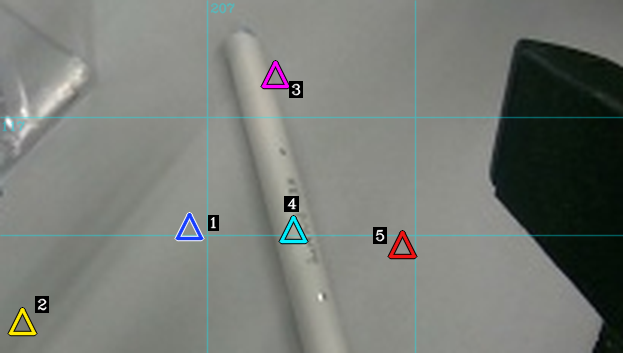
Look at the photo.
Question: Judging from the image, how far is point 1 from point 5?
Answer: 0.069 metres

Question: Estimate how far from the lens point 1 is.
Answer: 0.212 metres

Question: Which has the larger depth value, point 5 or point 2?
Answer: point 5

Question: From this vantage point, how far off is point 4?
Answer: 0.211 metres

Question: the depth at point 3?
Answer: 0.244 metres

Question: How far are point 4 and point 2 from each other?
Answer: 0.086 metres

